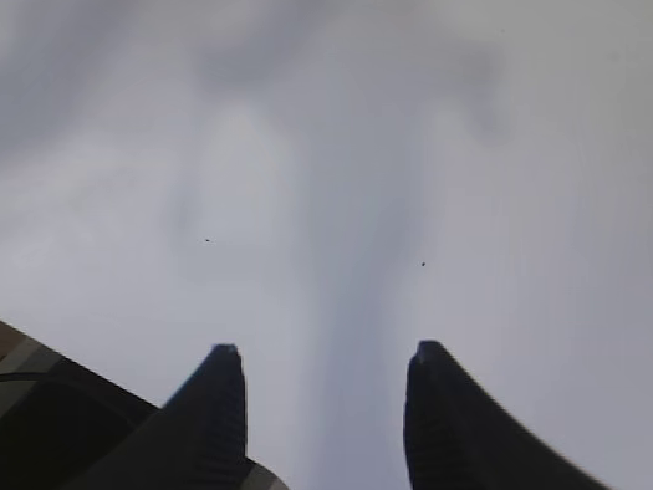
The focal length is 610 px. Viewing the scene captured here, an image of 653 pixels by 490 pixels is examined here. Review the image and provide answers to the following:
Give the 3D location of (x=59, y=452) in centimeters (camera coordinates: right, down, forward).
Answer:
(-20.6, 15.9, 47.7)

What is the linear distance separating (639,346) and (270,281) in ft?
0.699

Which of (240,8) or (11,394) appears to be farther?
(11,394)

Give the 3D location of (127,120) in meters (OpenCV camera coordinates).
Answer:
(-0.121, -0.076, 0.371)

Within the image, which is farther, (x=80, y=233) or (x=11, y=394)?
(x=11, y=394)

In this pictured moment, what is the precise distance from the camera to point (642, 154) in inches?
13.57

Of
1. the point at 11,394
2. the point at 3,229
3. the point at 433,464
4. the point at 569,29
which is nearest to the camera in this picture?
the point at 433,464

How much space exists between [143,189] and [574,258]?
25.6 centimetres

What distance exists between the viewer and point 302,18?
36.0 cm

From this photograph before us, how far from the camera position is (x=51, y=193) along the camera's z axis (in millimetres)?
376

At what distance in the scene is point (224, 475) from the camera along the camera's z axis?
0.097 m

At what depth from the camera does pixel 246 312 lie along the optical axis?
1.199ft

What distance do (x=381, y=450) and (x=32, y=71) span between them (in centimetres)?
31.0

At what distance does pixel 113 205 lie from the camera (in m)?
0.372

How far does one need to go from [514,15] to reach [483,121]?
63 mm

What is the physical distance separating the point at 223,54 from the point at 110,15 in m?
0.074

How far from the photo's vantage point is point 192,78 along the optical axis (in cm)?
36.7

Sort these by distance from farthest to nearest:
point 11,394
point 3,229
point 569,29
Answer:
point 11,394 → point 3,229 → point 569,29

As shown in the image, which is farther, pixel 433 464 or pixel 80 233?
pixel 80 233

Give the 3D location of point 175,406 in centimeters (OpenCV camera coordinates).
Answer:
(-2.2, 2.4, 9.1)

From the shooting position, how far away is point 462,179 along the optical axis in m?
0.353

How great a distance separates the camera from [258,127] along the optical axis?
0.364 m

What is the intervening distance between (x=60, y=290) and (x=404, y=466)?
0.232 meters
